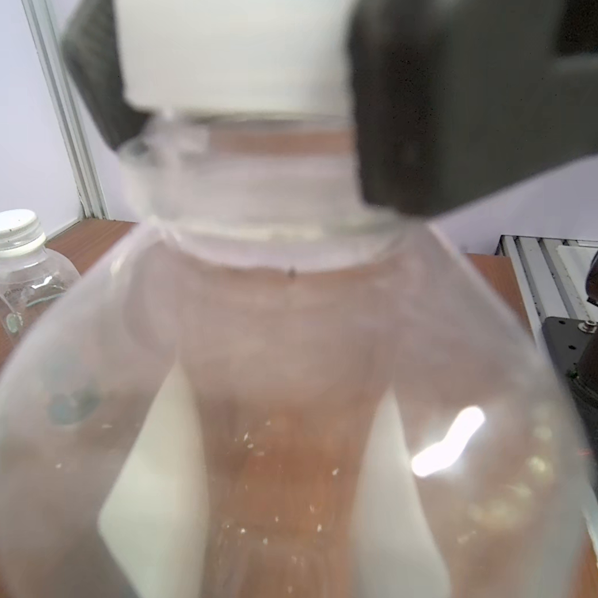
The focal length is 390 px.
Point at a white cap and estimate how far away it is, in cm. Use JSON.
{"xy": [12, 235], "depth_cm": 25.6}
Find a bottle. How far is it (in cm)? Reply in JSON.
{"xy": [35, 273], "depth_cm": 27.2}
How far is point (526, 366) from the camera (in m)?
0.33
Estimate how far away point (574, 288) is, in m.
0.44
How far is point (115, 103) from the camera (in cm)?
6.1
